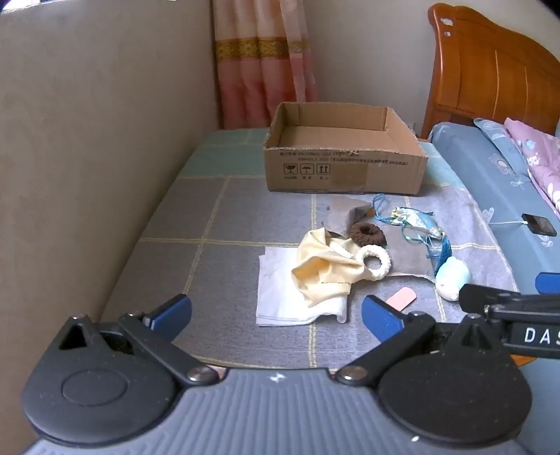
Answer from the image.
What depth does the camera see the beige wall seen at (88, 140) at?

roughly 24.4 cm

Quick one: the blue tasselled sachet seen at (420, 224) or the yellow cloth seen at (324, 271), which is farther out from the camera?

the blue tasselled sachet

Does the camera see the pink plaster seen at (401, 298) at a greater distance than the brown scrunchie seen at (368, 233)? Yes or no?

no

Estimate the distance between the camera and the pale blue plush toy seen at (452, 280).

roughly 23.7 cm

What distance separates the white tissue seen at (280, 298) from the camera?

roughly 27.6 cm

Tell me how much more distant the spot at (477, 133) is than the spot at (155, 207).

roughly 46.0 cm

